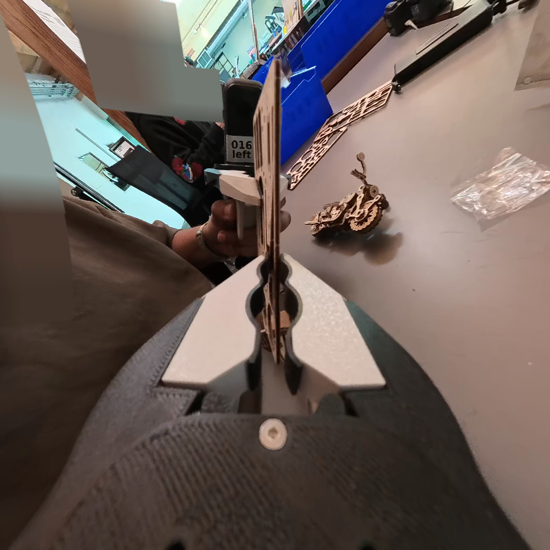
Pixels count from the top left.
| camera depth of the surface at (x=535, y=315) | 14.4 cm |
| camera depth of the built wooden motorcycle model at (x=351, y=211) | 27.1 cm |
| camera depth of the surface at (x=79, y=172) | 363.6 cm |
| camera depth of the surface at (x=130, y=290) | 27.8 cm |
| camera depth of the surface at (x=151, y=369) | 6.7 cm |
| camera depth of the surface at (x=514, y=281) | 16.1 cm |
